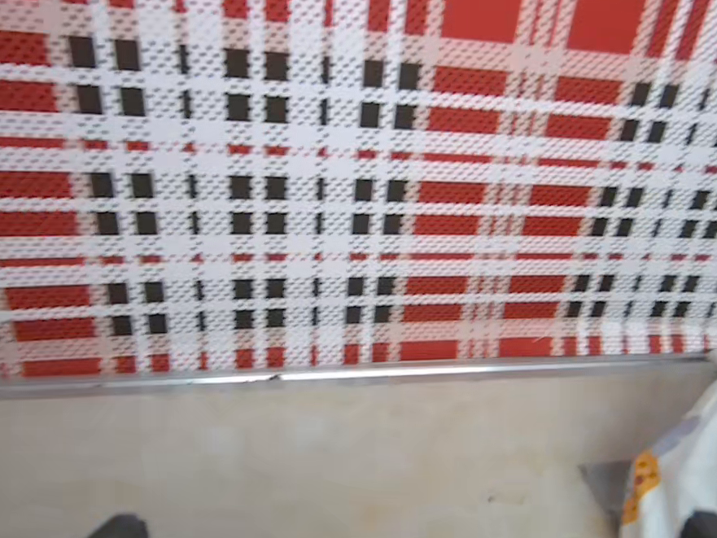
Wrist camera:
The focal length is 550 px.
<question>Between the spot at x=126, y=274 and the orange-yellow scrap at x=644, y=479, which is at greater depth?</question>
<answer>The spot at x=126, y=274 sits farther back.</answer>
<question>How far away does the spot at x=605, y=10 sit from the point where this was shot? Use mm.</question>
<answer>The spot at x=605, y=10 sits about 445 millimetres away.</answer>
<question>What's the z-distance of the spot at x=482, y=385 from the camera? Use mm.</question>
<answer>Close to 549 millimetres.</answer>
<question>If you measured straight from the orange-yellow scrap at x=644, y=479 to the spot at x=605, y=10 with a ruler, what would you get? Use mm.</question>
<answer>Roughly 357 millimetres in a straight line.</answer>
